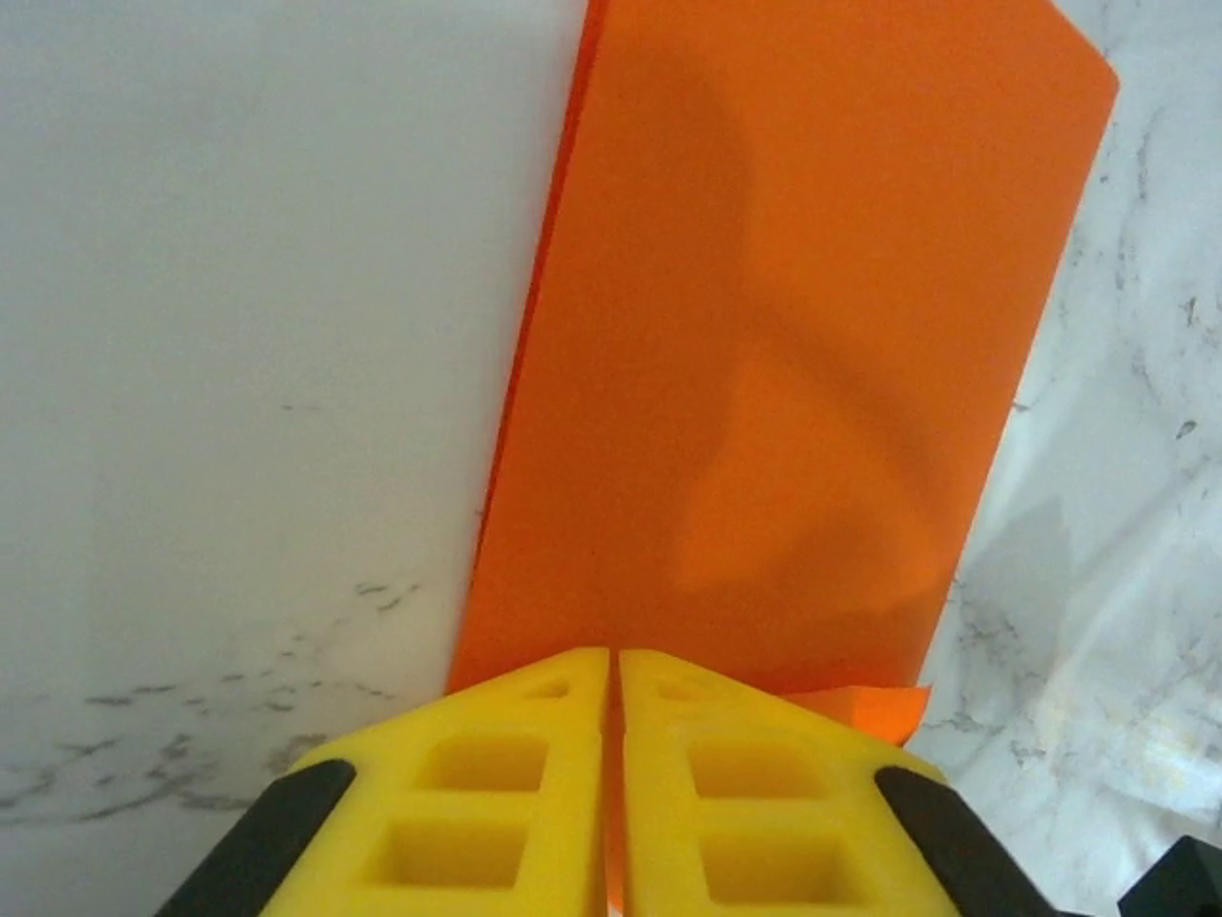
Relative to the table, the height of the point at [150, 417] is 0.0 centimetres.
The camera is 6.6 centimetres above the table.
